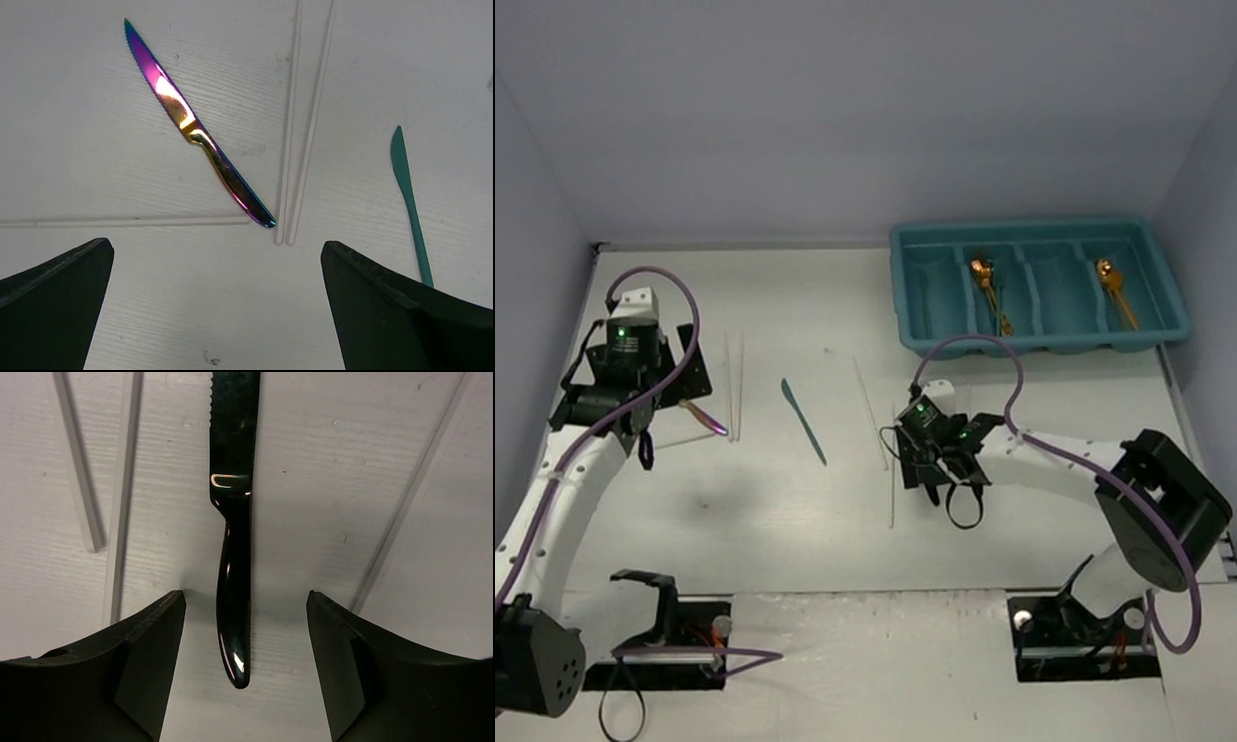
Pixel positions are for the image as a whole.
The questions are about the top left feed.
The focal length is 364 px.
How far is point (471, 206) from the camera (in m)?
0.326
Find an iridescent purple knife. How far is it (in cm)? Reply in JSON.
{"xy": [196, 131], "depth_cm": 31.0}
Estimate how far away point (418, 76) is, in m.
0.320
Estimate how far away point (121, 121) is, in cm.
30.6
